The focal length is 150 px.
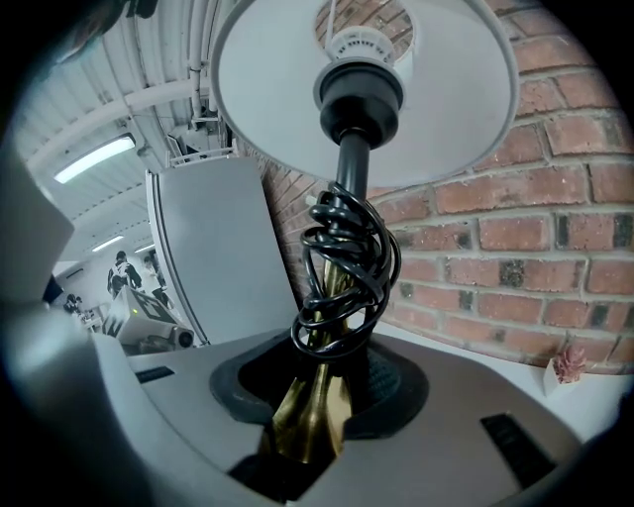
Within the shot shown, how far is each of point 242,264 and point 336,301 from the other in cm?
69.1

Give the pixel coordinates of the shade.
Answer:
[446,94]

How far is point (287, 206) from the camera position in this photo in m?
0.675

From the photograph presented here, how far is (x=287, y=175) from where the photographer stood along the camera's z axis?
585 millimetres

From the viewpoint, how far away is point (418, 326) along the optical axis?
0.284 metres

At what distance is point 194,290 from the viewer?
1.779 ft

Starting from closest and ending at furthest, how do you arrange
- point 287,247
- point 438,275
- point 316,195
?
point 438,275
point 316,195
point 287,247

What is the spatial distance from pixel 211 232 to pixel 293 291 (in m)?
0.632

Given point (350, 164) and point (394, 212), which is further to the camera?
point (394, 212)

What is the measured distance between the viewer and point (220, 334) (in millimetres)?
591

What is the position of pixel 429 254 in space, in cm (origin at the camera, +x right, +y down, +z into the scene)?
(19.8, 0.3, 23.4)

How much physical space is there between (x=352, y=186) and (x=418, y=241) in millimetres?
235

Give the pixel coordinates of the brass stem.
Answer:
[314, 407]

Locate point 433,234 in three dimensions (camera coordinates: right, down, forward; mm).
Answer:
(195, -33, 218)

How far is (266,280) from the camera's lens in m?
0.718

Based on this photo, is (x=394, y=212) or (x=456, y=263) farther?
(x=394, y=212)

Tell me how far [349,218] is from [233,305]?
74.6 centimetres

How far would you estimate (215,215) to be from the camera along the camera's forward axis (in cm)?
58.9

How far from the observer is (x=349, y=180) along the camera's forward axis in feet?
0.258

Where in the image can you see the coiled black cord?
(341, 266)
